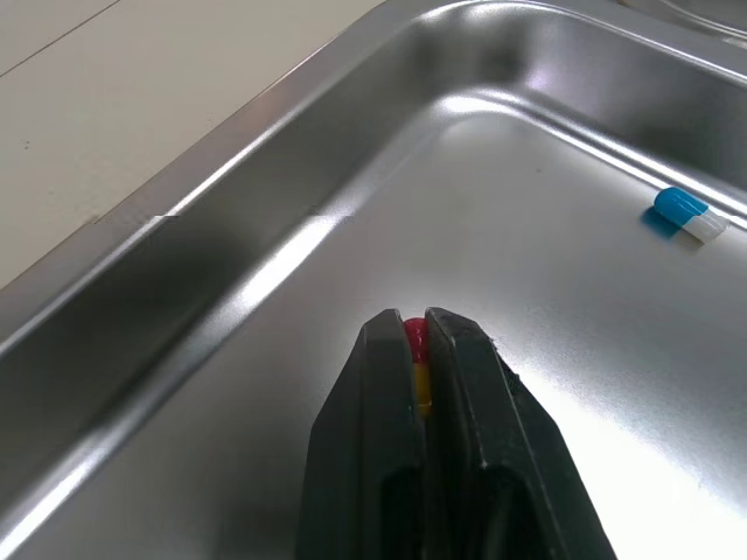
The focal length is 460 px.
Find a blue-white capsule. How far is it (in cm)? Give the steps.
Pixel: (689, 212)
Endpoints: (658, 195), (721, 232)
Size in pixels = sqrt((721 - 658)**2 + (232 - 195)**2) = 73 px
Real size ~ 1.7 cm
Distance = focal length * real size / size in pixels = 460 * 1.7 / 73 = 10.7 cm
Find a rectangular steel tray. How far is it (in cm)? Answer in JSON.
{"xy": [465, 158], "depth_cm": 13.5}
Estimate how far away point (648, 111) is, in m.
0.124
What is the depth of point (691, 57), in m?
0.114
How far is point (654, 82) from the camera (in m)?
0.121
